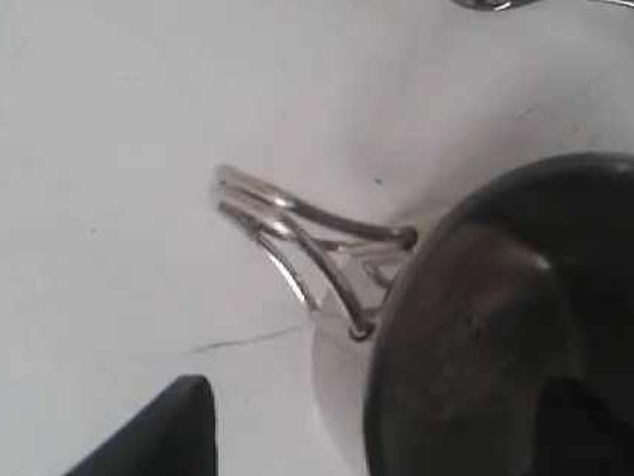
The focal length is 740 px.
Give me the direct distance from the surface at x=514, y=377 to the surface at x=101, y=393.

About 98 millimeters.

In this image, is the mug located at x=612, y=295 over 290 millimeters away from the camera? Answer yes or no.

No.

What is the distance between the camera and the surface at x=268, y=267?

About 184 millimeters.

